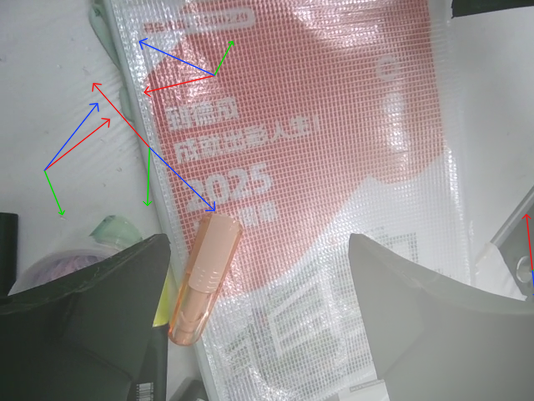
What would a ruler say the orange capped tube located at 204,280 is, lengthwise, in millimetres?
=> 86
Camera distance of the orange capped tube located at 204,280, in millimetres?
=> 201
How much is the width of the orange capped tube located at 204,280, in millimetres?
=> 24
